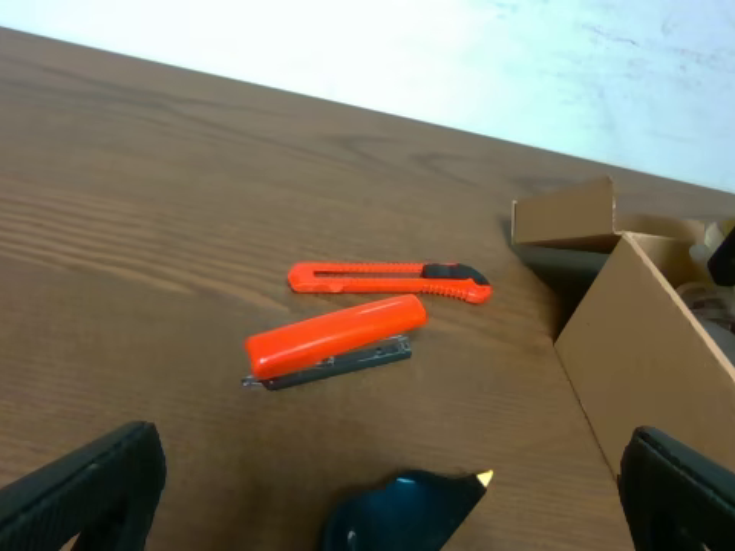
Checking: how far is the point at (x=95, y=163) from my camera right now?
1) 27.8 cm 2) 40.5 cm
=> 2) 40.5 cm
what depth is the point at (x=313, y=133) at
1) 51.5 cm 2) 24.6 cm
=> 1) 51.5 cm
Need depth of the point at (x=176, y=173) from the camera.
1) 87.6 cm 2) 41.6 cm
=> 2) 41.6 cm
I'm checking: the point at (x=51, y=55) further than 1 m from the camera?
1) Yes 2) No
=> 2) No
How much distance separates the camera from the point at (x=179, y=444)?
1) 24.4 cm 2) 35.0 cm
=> 1) 24.4 cm
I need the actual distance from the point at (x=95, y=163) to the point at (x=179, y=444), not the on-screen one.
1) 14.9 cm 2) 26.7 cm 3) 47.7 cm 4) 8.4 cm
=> 2) 26.7 cm
